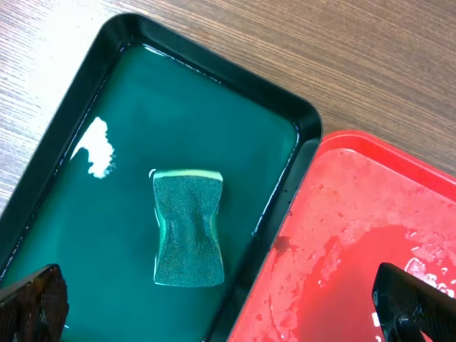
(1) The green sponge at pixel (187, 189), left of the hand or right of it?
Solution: Left, as far as I can tell.
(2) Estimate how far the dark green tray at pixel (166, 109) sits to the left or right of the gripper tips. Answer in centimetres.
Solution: Probably 4.7 centimetres left.
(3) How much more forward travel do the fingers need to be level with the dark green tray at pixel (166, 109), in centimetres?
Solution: About 19.1 centimetres, forward only.
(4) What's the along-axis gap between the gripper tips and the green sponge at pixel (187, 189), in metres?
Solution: Roughly 0.135 metres ahead of the tips.
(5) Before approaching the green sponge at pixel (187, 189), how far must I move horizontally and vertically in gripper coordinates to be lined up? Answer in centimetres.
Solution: It's 2.6 centimetres left and 4.4 centimetres down in the gripper's frame.
